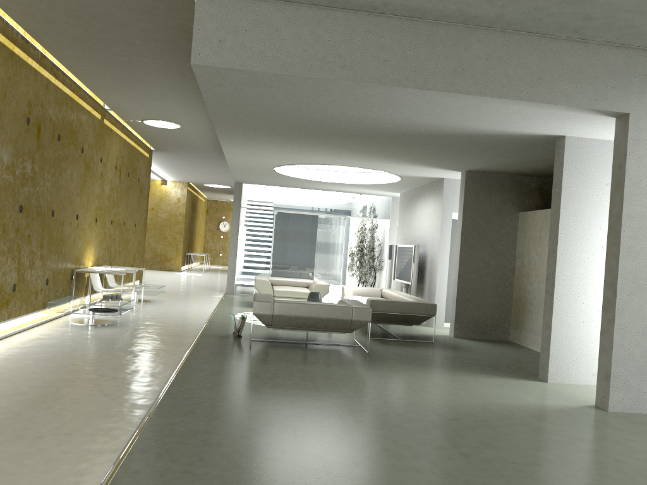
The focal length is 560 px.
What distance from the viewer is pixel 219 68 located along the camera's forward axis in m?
4.68

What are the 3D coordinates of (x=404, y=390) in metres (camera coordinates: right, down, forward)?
(0.75, 1.38, 5.24)

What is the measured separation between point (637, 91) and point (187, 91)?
553cm

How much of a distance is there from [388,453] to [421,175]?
23.2ft

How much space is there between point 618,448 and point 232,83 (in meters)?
4.29

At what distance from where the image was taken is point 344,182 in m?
12.0

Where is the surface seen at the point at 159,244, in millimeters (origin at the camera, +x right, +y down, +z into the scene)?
(-5946, 57, 20320)

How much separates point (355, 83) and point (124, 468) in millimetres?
3419

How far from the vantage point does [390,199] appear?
552 inches

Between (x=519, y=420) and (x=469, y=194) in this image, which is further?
(x=469, y=194)

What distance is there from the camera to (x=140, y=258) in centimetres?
1315

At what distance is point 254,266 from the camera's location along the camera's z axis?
44.7 feet

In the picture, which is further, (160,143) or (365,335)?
(160,143)

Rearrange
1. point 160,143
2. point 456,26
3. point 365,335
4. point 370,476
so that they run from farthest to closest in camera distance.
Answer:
point 160,143 → point 365,335 → point 456,26 → point 370,476

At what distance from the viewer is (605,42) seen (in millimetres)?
5006

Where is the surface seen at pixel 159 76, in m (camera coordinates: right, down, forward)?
(-2.09, -2.13, 7.15)

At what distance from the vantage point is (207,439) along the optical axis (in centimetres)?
357

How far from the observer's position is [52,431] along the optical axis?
11.4 feet

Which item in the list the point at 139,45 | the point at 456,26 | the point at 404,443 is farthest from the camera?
the point at 139,45

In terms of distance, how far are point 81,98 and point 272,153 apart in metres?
2.88

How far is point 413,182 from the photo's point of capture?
433 inches

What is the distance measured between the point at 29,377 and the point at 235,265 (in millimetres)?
8904
